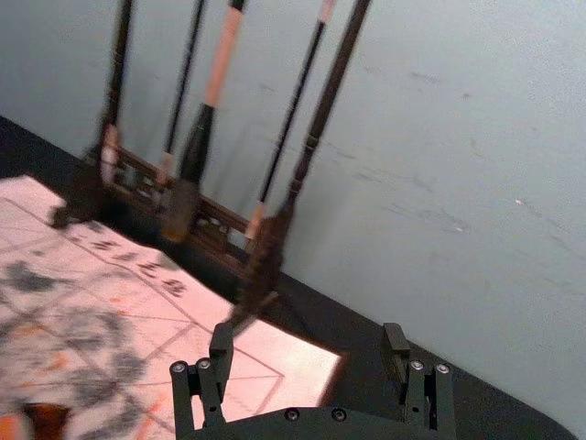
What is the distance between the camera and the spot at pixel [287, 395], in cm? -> 30.9 cm
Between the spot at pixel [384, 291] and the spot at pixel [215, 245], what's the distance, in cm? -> 21.3 cm
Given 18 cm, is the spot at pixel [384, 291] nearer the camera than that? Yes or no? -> no
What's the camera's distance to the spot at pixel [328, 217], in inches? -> 17.6 in
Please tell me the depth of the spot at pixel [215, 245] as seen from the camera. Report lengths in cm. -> 37.4 cm
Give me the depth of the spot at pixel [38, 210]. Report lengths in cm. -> 43.8 cm
